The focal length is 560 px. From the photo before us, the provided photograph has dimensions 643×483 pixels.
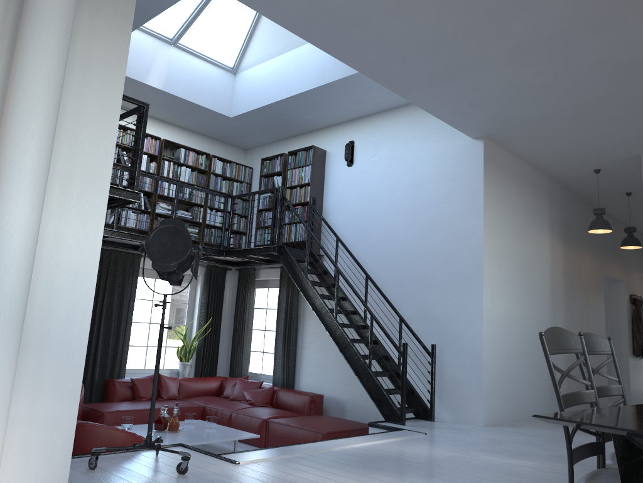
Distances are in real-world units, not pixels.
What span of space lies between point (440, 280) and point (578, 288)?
10.1ft

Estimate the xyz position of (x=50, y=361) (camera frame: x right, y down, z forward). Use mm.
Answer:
(-1400, 737, 2875)

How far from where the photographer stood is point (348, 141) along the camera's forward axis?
825 cm

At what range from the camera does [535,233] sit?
7.57 meters

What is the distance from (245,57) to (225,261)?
131 inches

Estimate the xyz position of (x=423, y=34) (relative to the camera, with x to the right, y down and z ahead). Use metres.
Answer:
(0.83, -1.51, 4.54)

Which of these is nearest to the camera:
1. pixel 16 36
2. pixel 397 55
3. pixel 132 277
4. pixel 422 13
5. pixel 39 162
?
pixel 39 162

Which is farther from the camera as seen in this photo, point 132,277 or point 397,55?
point 132,277

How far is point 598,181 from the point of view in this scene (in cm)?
766

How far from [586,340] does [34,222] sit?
104 inches

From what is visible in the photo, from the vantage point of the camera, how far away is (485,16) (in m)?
4.23

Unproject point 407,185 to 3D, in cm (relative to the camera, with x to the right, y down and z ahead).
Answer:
(114, -45, 735)

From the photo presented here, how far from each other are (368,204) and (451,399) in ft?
9.12

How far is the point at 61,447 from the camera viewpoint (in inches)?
113

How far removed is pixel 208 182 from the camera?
902 centimetres

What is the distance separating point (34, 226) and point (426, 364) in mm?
5096

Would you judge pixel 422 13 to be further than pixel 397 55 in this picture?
No

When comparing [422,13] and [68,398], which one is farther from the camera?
[422,13]

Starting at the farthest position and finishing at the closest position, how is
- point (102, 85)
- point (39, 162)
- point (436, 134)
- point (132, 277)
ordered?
1. point (132, 277)
2. point (436, 134)
3. point (102, 85)
4. point (39, 162)

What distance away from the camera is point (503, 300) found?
6667 mm

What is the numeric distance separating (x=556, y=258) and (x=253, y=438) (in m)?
4.88

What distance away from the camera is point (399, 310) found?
7.06m

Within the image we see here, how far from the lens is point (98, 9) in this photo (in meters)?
3.25
